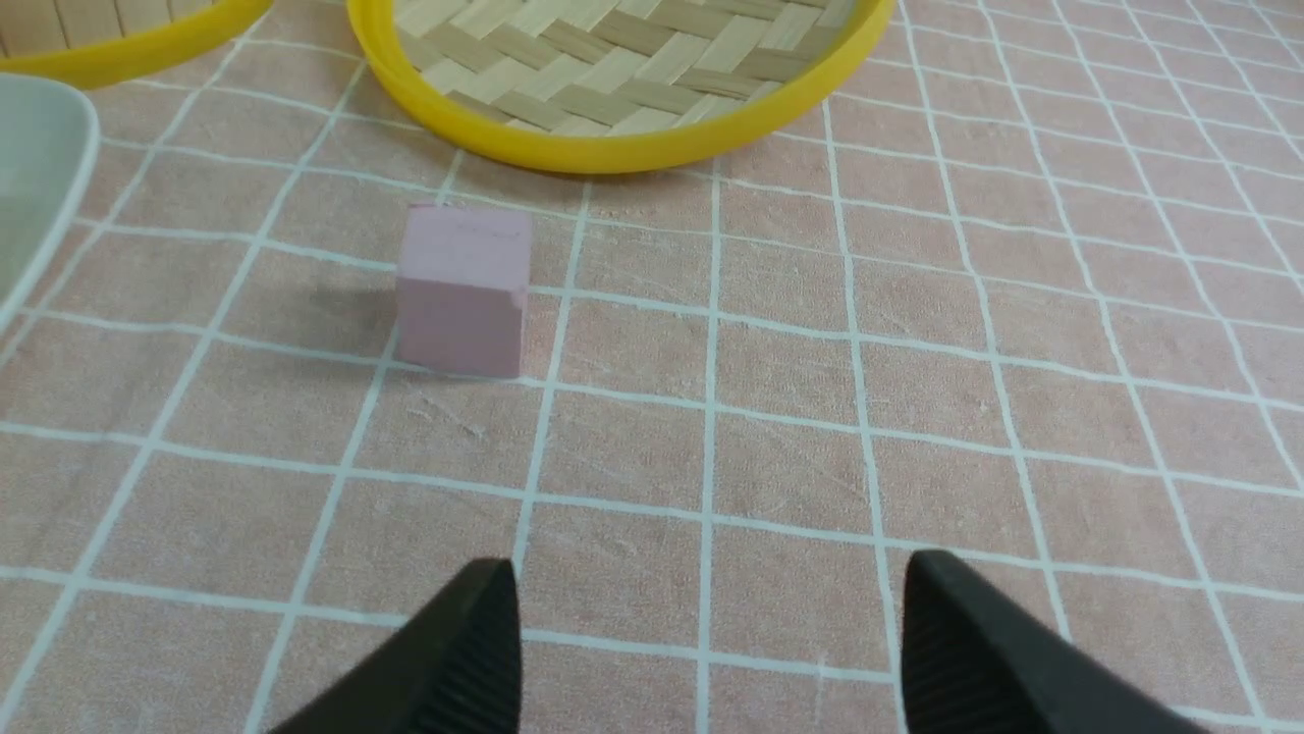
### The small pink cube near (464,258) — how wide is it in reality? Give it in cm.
Around 3.5 cm, I'd say.

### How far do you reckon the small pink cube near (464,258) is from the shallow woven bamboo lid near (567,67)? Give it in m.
Somewhere around 0.152 m.

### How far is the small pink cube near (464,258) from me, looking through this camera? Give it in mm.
Roughly 253 mm from the viewpoint.

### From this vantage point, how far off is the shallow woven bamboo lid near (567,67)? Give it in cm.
The shallow woven bamboo lid near (567,67) sits about 37.2 cm away.

